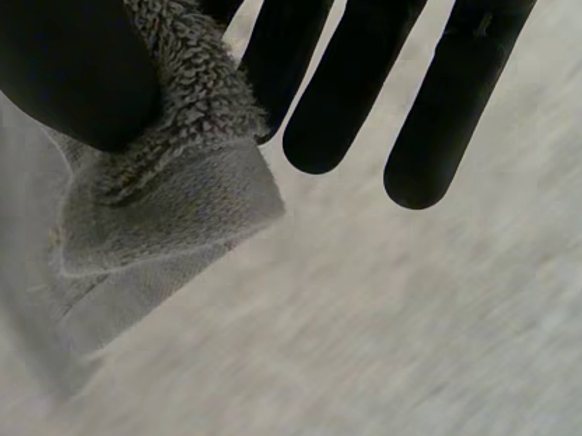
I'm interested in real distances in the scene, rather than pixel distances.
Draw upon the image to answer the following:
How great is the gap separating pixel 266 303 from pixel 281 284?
0.082 ft

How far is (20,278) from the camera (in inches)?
20.55

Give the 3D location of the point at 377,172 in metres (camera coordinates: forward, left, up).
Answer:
(0.564, -0.086, 0.046)

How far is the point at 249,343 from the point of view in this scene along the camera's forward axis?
1.825 ft

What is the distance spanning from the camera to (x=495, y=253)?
59.2 centimetres

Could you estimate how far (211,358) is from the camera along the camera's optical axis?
0.551 metres

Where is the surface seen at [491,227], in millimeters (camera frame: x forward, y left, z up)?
(588, -206, -9)

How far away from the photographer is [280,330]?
561 mm

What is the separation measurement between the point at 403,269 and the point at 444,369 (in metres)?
0.114

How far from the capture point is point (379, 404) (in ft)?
1.907

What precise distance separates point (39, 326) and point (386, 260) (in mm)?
352

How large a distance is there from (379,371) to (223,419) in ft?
0.544

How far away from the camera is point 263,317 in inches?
21.95

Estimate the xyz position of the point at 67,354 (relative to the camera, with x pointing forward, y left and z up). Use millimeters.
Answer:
(532, 219, -134)

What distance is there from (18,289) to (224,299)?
20.2cm

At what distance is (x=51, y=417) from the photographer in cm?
52.8

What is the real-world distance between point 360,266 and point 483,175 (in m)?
0.158

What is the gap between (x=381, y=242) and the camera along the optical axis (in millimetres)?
572
